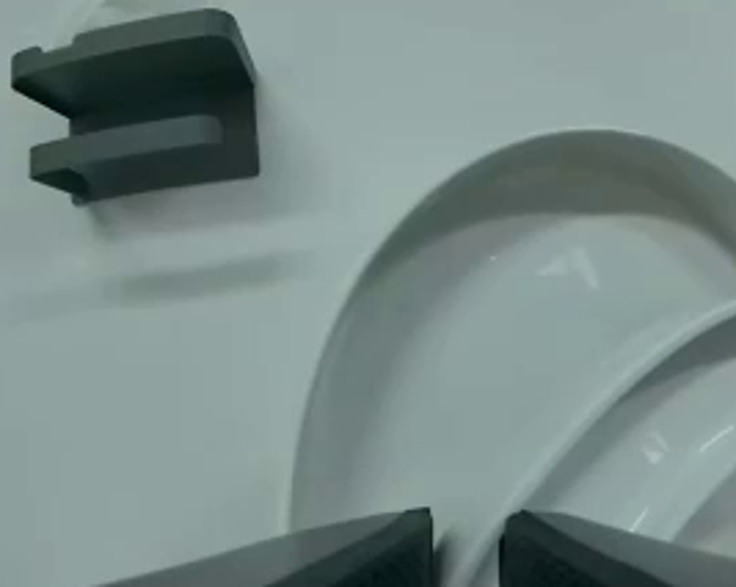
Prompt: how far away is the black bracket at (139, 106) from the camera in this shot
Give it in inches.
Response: The black bracket at (139, 106) is at a depth of 12.6 inches.

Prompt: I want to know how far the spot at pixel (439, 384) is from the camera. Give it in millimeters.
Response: The spot at pixel (439, 384) lies at roughly 181 millimeters from the camera.

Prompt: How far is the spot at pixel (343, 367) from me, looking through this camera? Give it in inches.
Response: The distance between the lens and the spot at pixel (343, 367) is 6.5 inches.

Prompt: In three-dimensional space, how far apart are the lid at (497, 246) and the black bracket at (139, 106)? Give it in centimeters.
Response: The distance of the lid at (497, 246) from the black bracket at (139, 106) is about 31.0 centimeters.

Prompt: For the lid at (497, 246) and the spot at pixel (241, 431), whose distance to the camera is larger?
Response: Comparing the spot at pixel (241, 431) and the lid at (497, 246), the more distant object is the spot at pixel (241, 431).

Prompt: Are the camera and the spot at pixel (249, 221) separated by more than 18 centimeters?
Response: yes

